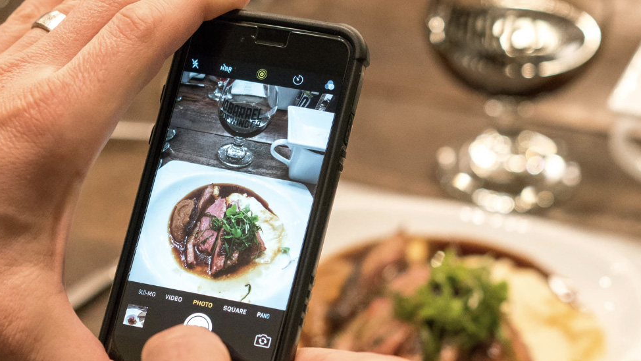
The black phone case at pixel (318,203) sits 36.0 centimeters from the camera.
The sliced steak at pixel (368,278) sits 55.6 centimeters from the camera.
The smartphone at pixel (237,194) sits 36.1 centimeters from the camera.
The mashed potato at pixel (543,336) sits 54.5 centimeters from the camera.
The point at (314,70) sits 37.0 centimeters from the camera.
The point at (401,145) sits 68.7 centimeters from the camera.
